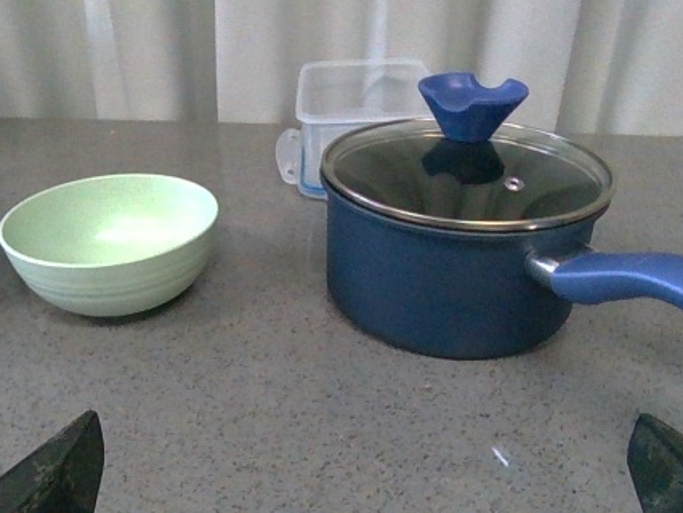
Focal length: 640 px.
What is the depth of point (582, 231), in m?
0.33
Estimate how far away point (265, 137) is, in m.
0.70
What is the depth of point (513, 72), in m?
0.69
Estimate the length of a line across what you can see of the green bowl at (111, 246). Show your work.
Actual size ≈ 12.3 cm
Edge pixels: (2, 246), (212, 246)
Apparent size = 212 − 2 = 210 px
